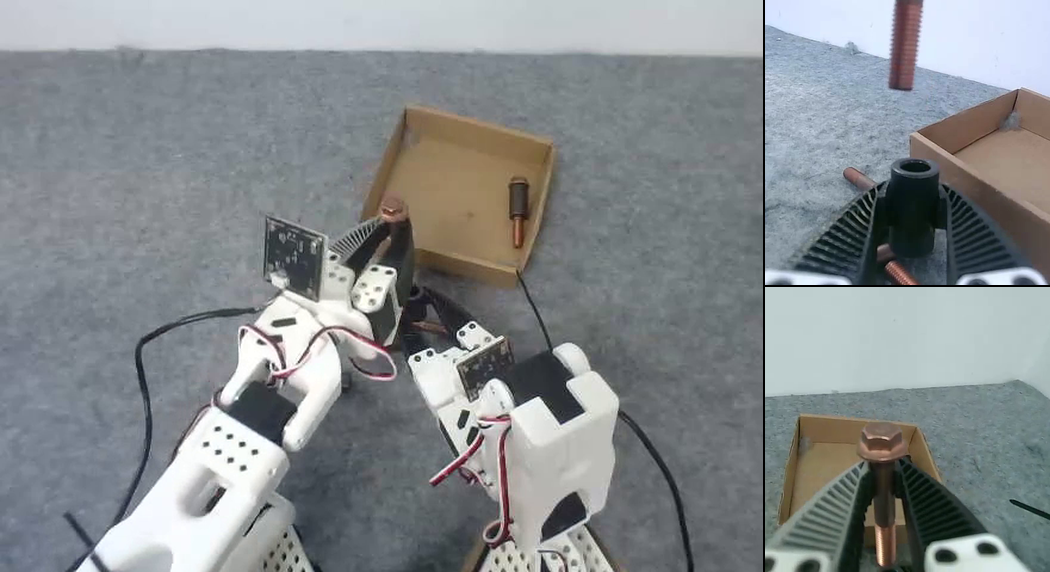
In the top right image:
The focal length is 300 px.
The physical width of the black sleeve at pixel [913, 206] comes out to 2.2 centimetres.
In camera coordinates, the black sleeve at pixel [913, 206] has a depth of 11.8 centimetres.
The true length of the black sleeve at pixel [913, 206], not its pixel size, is 4.1 centimetres.
